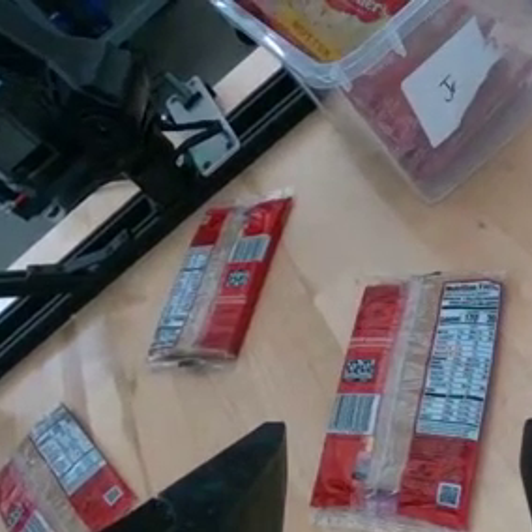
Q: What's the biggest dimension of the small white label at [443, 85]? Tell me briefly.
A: The physical length of the small white label at [443, 85] comes to roughly 6.4cm.
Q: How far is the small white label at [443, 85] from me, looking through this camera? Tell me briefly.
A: The range from the camera to the small white label at [443, 85] is 38.3cm.
